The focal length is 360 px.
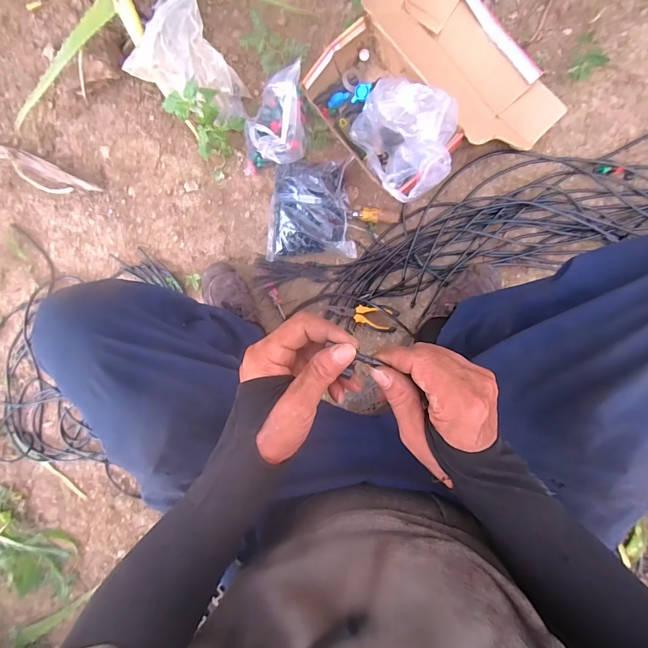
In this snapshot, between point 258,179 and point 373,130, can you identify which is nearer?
point 373,130

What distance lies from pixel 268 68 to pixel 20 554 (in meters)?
1.22

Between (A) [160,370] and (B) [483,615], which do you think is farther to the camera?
(A) [160,370]

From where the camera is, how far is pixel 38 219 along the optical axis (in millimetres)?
838

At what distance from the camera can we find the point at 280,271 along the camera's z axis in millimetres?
791

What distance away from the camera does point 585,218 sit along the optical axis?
2.366 feet

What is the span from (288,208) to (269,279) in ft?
0.51

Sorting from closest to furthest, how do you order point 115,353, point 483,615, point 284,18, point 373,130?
point 483,615
point 115,353
point 373,130
point 284,18

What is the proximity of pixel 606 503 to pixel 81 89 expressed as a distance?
1.11m

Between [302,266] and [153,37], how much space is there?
0.50 metres

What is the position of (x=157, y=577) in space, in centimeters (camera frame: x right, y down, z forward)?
(-12.4, 18.8, 26.8)

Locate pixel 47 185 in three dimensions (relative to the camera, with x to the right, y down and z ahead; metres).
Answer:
(-0.626, -0.313, 0.820)

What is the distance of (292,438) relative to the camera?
0.25m

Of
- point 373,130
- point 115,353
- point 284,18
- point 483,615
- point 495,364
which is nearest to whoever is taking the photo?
point 483,615

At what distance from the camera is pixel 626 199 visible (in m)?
0.73

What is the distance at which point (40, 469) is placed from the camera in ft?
2.78

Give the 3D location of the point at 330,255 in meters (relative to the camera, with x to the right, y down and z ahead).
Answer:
(0.015, -0.153, 0.803)

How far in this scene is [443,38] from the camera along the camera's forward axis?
0.71 meters

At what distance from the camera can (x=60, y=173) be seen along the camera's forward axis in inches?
31.94

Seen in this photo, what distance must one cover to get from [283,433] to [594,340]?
1.005ft

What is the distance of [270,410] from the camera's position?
24.5cm

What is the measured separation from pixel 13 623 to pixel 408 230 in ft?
4.09

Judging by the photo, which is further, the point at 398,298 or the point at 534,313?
the point at 398,298
